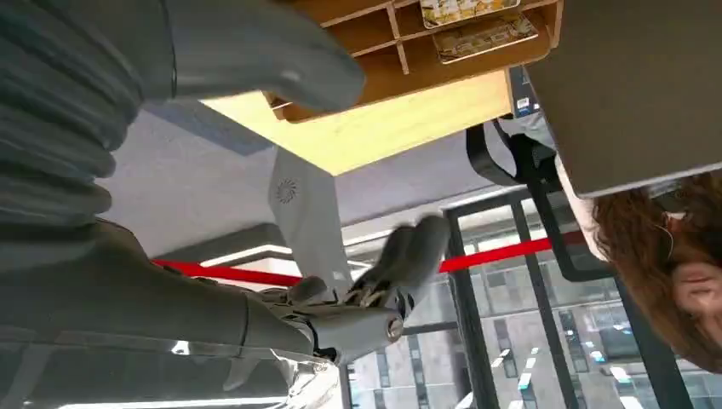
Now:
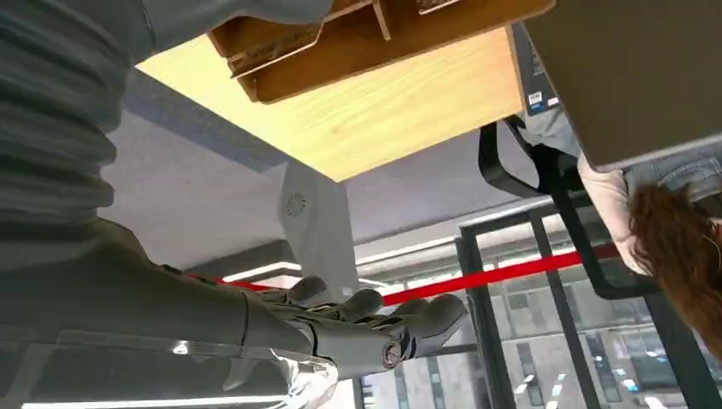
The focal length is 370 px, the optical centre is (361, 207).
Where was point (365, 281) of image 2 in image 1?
[352, 263]
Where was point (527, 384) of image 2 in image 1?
[503, 358]
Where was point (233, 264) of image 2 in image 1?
[216, 248]
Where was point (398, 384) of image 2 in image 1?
[380, 361]
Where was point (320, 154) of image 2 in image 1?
[322, 151]
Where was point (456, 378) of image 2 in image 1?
[435, 353]
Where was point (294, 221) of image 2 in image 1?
[283, 207]
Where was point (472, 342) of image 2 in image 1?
[453, 320]
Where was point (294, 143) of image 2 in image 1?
[298, 142]
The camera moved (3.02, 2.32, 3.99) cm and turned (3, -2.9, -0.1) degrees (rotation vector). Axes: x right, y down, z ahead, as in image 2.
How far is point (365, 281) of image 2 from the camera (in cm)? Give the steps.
Match in image 1: (352, 263)
Lens distortion: small
With the camera's turn undone = (352, 263) rotated by (-3, 2.9, 0.1) degrees = (371, 283)
Shift in x = 371 - 365 = 6 px, too small to triangulate
Estimated depth ≈ 426.9 cm
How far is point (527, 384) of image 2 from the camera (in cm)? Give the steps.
Match in image 1: (503, 358)
Lens distortion: small
With the camera's turn undone = (503, 358) rotated by (-3, 2.9, 0.1) degrees = (528, 385)
Shift in x = 528 - 527 = 1 px, too small to triangulate
Estimated depth ≈ 289.2 cm
